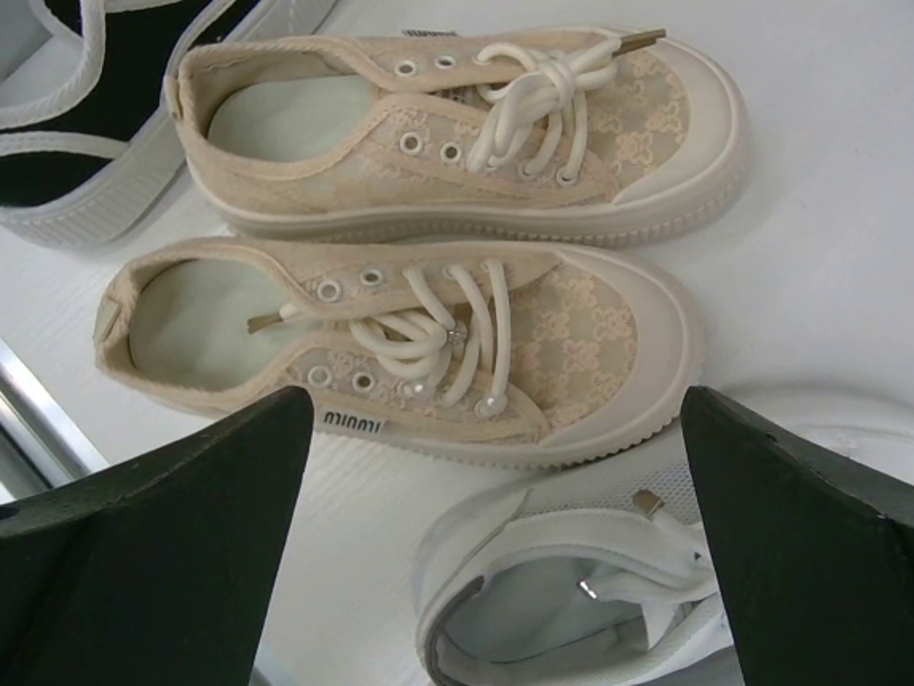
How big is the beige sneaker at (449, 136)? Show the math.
Physical span ≈ 22.6 cm
Edges: (181, 136), (747, 136)
Span in the image = 747 - 181 = 566 px
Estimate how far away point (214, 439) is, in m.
0.11
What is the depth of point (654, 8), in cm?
32.1
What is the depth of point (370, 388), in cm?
23.2
